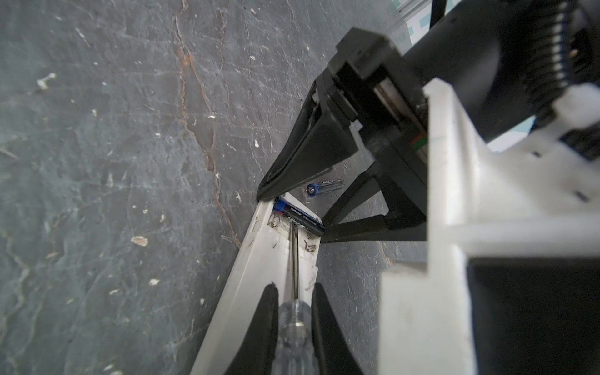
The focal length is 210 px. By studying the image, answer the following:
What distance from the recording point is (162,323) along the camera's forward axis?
0.322 ft

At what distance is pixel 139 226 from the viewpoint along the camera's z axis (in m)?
0.100

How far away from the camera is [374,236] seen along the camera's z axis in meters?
0.131

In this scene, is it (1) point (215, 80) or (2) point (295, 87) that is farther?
(2) point (295, 87)

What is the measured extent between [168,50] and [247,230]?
0.375 feet

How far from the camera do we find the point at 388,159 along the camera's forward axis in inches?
3.53

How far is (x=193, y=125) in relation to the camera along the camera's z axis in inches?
5.05

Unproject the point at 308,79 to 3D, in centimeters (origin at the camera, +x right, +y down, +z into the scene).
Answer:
(1.4, -9.7, 22.0)

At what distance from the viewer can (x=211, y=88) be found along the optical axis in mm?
141

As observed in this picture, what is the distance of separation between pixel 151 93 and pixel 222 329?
0.402 ft

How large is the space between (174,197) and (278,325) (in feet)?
0.265

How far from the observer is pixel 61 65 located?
95 millimetres

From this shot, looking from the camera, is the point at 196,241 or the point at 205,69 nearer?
the point at 196,241

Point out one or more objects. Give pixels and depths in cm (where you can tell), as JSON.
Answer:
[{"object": "loose battery", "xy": [324, 188], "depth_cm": 19.6}, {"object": "clear-handled screwdriver", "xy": [292, 324]}]

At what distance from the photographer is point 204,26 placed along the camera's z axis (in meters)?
0.149

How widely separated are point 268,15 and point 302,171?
0.561 ft

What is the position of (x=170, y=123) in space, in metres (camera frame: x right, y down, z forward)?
(-0.071, -0.030, 0.120)
